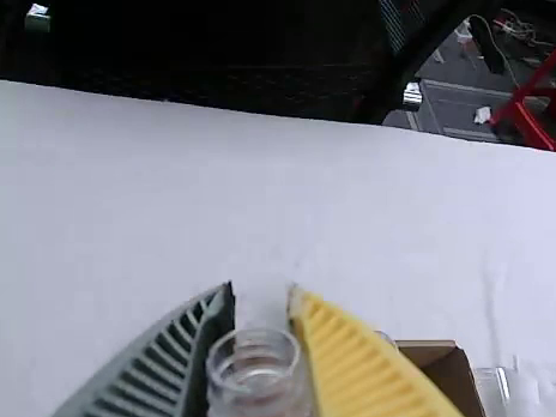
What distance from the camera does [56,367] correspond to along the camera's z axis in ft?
0.938

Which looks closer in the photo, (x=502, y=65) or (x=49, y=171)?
(x=49, y=171)

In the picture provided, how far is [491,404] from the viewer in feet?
1.127

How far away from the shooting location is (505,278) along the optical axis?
1.293 ft

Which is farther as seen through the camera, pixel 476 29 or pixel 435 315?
pixel 476 29

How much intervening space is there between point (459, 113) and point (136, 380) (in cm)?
171.2

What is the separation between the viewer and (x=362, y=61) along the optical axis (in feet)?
1.983

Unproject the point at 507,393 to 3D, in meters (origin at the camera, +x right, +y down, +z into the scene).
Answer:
(0.143, 0.115, 0.349)

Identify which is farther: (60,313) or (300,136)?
(300,136)

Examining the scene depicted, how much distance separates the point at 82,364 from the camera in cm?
29.0

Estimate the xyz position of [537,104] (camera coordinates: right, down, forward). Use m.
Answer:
(0.802, -0.321, 1.685)

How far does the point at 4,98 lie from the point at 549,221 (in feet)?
1.347

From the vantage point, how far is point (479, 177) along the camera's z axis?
0.437m

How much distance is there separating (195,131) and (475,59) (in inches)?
65.93

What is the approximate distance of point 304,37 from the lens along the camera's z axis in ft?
1.874

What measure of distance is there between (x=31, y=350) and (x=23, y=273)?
4.3 centimetres

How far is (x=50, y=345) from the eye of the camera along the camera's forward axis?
29.0 centimetres
